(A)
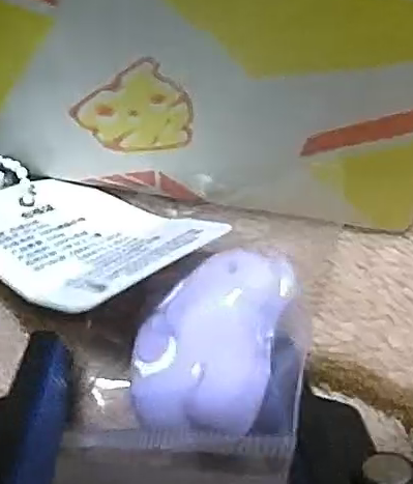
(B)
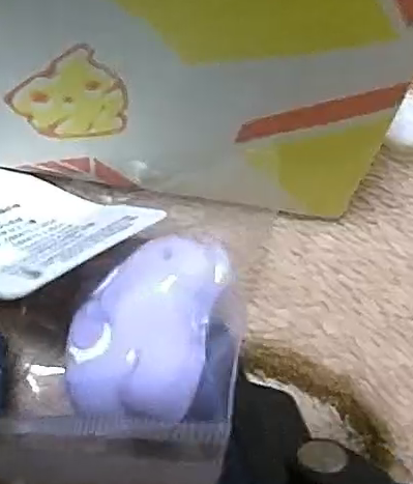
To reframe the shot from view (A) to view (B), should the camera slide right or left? right
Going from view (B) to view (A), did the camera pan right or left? left
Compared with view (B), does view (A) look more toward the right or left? left
